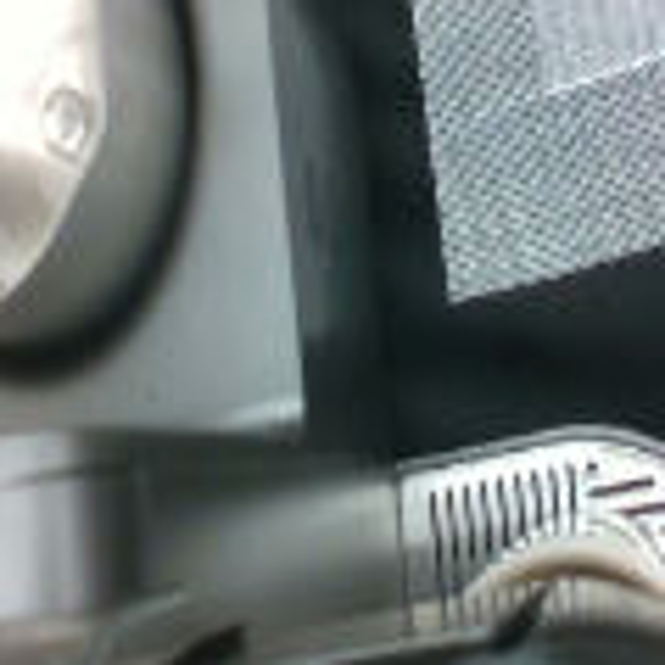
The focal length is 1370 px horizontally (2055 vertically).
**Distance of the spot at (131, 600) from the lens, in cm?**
22.8cm or so.

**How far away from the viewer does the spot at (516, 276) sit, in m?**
Looks like 0.466m.

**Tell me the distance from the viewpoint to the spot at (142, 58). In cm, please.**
Looks like 34.2cm.

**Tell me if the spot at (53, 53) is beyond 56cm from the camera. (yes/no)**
no

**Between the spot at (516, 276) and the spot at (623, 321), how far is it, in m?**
Roughly 0.037m.

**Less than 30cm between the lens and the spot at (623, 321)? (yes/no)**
no

